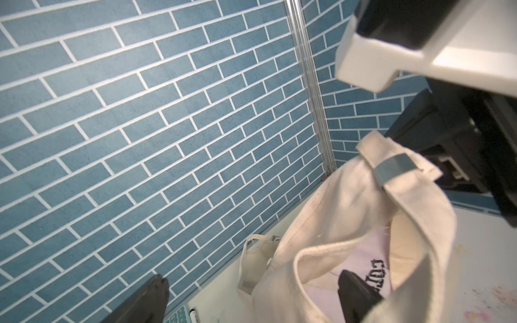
Seen from the wrist camera, the grey metal buckle at pixel (394,167) is offset from the fingertips by 0.09 m to the right.
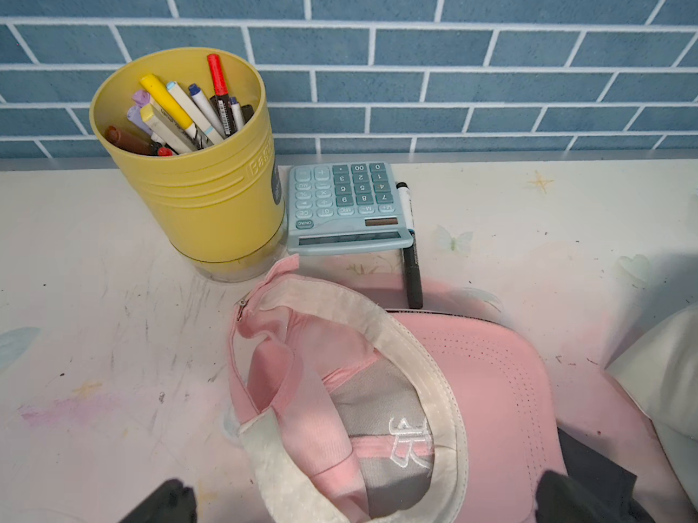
Seen from the wrist camera, the pale-blue calculator at pixel (346,203) is offset from the fingertips by 0.02 m to the left.
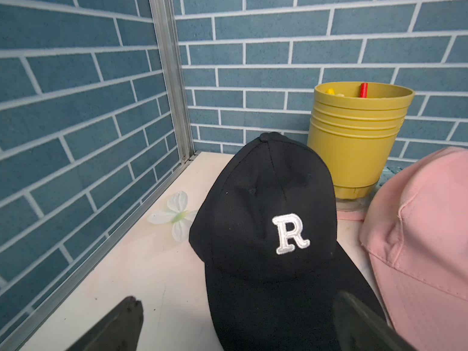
Seen from the wrist camera, the pink cap at pixel (455,239) is offset from the fingertips by 0.21 m to the right.
